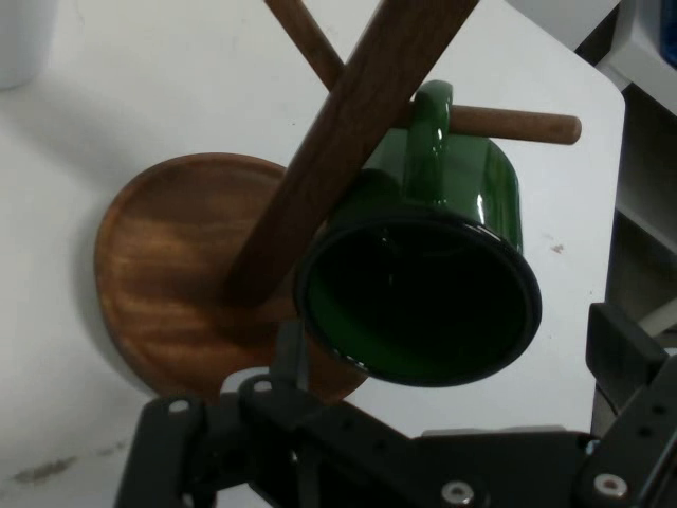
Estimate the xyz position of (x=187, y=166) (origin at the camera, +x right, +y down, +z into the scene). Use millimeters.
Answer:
(-77, -44, 326)

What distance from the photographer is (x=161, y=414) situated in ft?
0.418

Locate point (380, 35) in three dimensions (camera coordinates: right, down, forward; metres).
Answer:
(0.012, -0.064, 0.190)

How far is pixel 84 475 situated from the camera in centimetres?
24.1

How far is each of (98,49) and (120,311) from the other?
0.165 m

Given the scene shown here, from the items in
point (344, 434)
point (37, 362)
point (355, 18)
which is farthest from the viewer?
point (355, 18)

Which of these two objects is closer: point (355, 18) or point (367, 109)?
point (367, 109)

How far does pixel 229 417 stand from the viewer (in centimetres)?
13.7

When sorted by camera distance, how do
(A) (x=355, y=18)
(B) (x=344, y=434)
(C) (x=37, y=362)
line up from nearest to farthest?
1. (B) (x=344, y=434)
2. (C) (x=37, y=362)
3. (A) (x=355, y=18)

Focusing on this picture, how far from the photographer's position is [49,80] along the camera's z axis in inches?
12.93

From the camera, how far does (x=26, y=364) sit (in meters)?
0.252

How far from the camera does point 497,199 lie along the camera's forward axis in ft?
0.750

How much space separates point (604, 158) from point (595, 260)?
0.420ft

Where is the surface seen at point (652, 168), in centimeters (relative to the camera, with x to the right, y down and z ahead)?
(62.4, -16.8, 128.9)

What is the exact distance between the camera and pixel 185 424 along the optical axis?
123 mm

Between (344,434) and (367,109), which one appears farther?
(367,109)

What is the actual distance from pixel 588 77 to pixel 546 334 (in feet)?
1.080

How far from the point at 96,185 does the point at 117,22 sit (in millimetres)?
118

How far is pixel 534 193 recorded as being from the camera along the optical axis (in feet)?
1.576

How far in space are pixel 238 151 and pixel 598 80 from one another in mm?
422

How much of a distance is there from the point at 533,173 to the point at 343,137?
0.313m

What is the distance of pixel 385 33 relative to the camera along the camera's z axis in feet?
0.619
